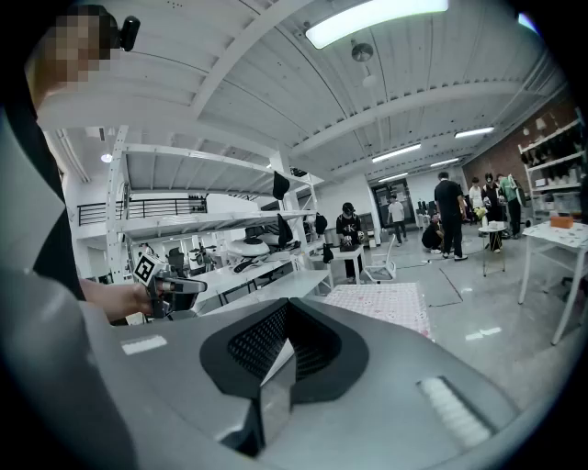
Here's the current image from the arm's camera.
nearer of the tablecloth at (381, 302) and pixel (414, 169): tablecloth at (381, 302)
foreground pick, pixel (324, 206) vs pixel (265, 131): pixel (265, 131)
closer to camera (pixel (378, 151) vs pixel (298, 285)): pixel (298, 285)
